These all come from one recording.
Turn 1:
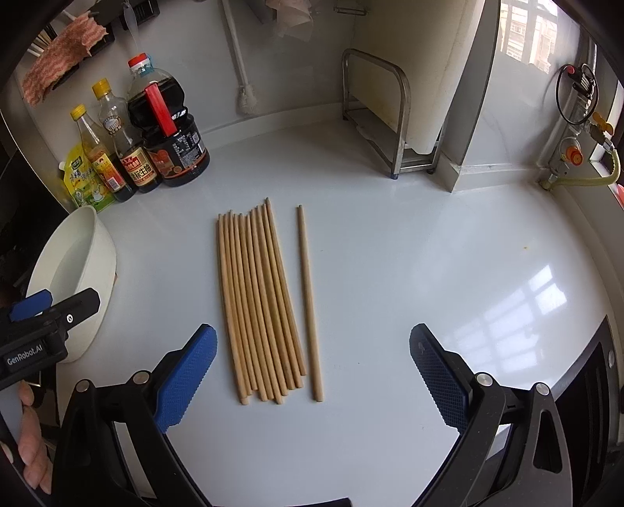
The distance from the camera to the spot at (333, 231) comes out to 29.3 cm.
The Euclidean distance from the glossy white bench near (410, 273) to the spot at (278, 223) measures 17.4 cm.
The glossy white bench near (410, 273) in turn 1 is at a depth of 25.6 cm.
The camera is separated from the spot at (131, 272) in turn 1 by 29.0 cm.
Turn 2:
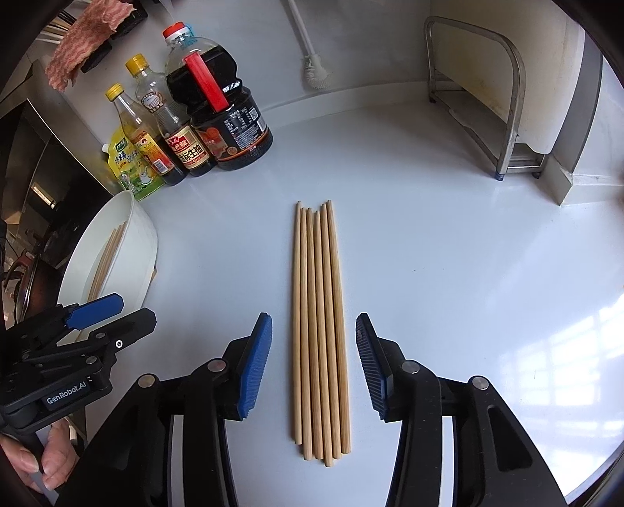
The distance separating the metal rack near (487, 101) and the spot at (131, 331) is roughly 39.3 cm.
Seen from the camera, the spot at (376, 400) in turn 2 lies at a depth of 7.6 cm.
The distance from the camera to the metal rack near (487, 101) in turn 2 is 17.0 cm.
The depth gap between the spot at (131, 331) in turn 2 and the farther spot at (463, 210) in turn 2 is 8.7 cm.
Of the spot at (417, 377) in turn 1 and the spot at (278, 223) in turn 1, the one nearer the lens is the spot at (417, 377) in turn 1.
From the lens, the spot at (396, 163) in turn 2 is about 25.6 cm away.
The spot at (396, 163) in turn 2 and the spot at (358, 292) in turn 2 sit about 16.6 cm from each other.
